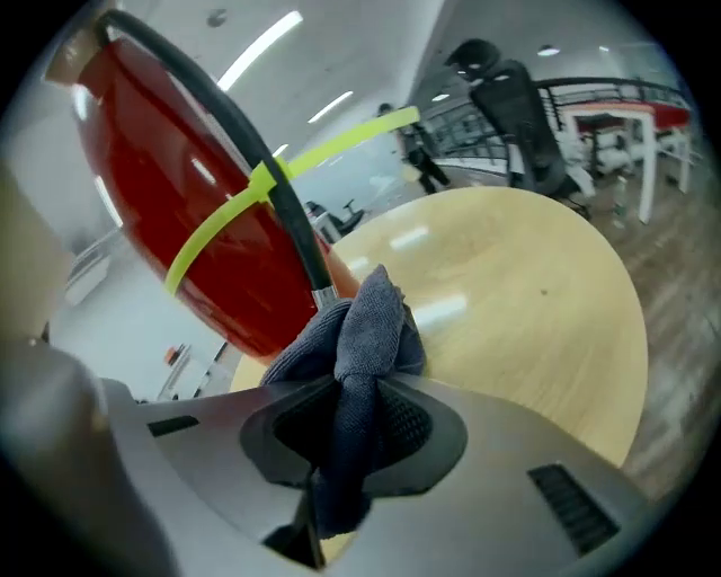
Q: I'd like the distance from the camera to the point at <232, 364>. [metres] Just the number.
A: 2.334
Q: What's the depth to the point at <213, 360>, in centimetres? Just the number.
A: 288.8
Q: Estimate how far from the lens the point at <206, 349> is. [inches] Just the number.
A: 112.0
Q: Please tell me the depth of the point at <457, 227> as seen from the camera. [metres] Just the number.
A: 0.217
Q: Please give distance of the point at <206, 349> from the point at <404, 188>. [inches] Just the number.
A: 242.3
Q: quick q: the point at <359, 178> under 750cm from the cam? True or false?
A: True.
